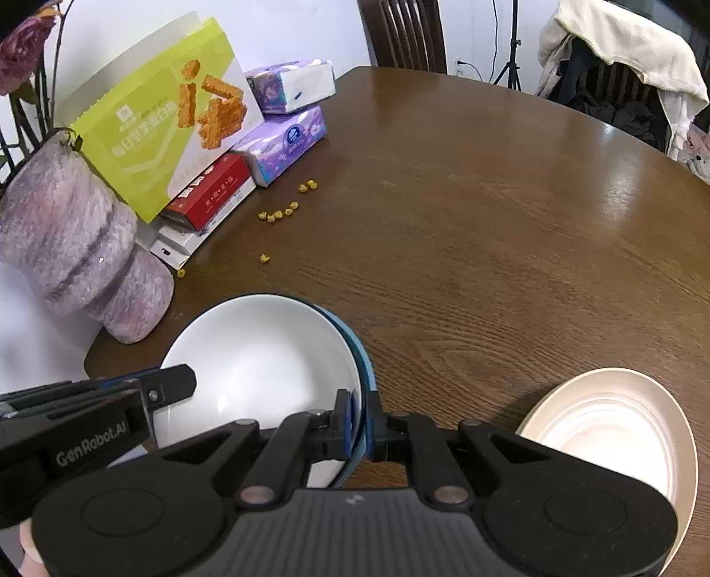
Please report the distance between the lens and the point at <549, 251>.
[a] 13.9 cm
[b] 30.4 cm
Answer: b
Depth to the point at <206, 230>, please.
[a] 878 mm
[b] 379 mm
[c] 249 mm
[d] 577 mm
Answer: b
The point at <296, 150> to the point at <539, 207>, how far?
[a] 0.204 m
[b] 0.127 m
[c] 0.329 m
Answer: c
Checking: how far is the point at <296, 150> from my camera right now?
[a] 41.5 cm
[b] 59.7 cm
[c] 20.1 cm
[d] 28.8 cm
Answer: a
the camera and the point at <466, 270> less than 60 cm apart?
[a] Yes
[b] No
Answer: a
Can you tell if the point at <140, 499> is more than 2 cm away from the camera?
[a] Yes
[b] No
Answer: a
